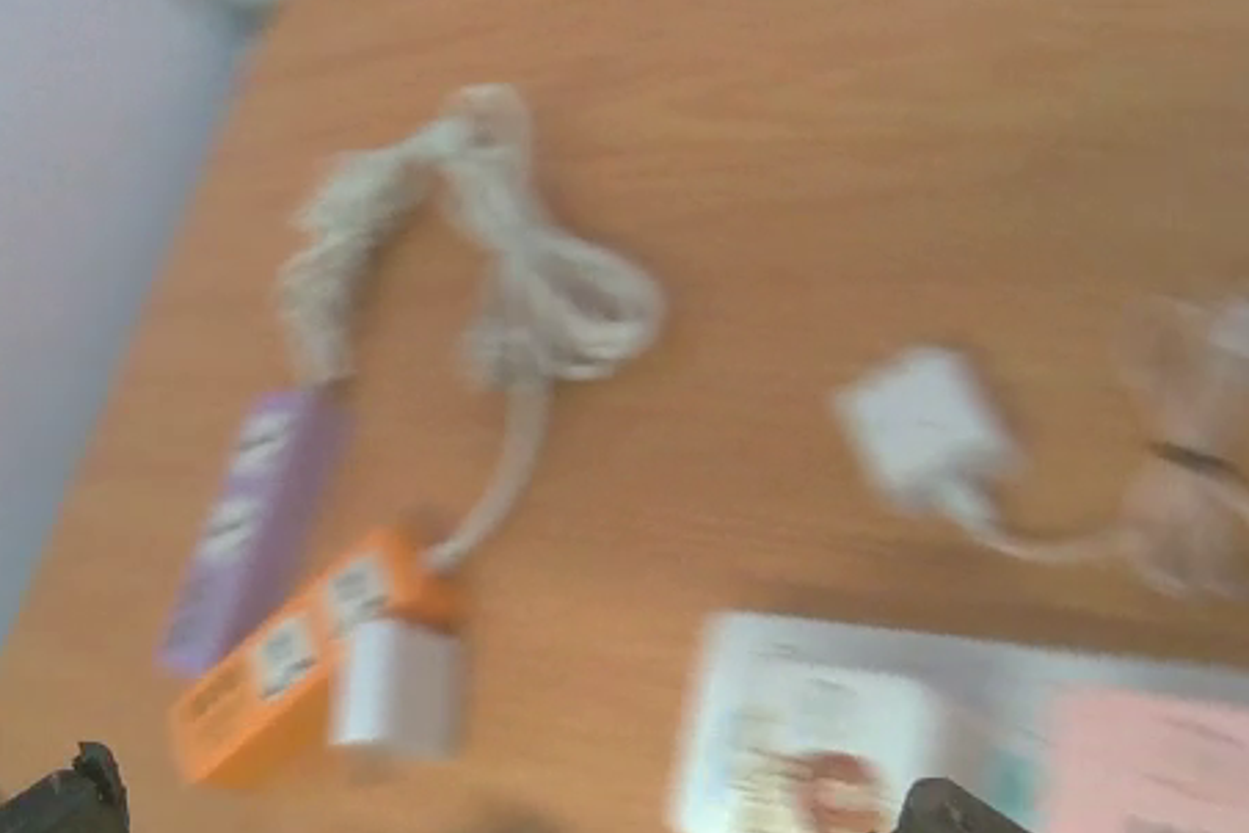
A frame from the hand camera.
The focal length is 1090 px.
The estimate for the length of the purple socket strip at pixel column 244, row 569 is 15 cm.
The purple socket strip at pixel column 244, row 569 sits 55 cm from the camera.
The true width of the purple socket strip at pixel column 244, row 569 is 6 cm.
